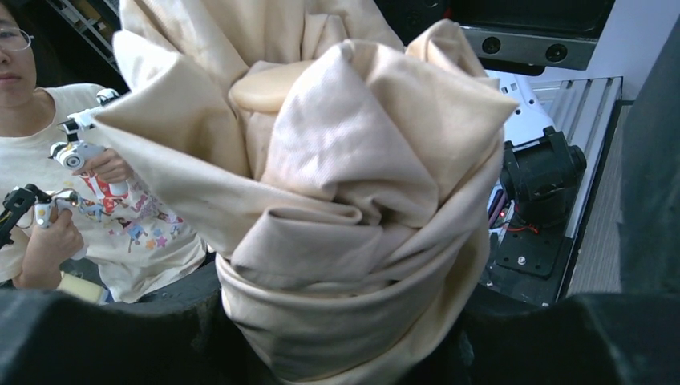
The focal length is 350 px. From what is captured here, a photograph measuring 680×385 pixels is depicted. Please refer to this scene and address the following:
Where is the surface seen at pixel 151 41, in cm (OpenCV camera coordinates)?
(-4.0, -3.2, 7.3)

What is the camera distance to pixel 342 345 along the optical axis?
7.2 cm

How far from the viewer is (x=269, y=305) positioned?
65 millimetres

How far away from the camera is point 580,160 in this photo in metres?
0.403

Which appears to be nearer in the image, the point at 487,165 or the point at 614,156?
the point at 487,165

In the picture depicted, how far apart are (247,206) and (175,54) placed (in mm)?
33

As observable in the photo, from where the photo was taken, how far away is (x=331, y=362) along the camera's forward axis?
0.075 metres

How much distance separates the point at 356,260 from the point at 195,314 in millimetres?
33

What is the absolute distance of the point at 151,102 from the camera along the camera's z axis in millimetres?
63

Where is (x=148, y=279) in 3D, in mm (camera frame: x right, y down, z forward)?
(-515, 229, 918)

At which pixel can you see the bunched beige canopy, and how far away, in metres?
(345,200), 0.063 metres

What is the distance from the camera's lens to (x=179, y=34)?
0.074 metres

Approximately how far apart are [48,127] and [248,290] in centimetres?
108.0

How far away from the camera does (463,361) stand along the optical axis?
0.224ft

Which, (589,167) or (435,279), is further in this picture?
(589,167)

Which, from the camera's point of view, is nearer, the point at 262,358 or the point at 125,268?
the point at 262,358

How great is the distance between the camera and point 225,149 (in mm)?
72

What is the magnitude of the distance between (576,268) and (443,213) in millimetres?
473
